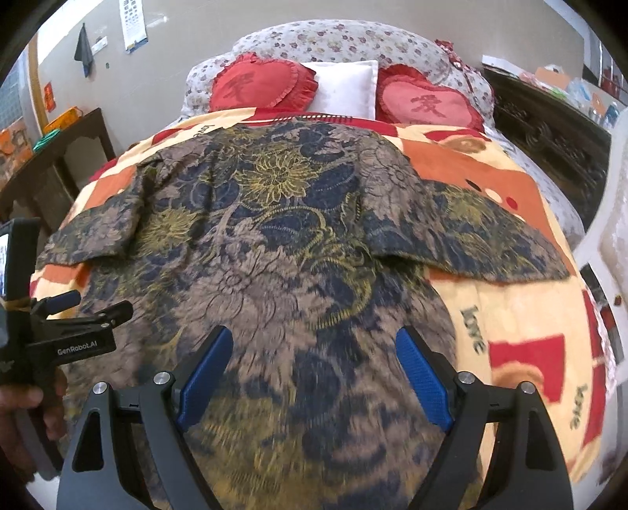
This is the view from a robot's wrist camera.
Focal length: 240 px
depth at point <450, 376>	7.3 centimeters.
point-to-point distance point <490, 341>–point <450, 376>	20.7 centimeters.
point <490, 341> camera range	21.0 centimeters.
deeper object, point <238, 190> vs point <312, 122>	Point <312, 122>.
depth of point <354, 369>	16.7 centimeters.
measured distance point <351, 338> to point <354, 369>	2.4 centimeters.
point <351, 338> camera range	17.7 centimeters.
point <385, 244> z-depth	19.8 centimeters.
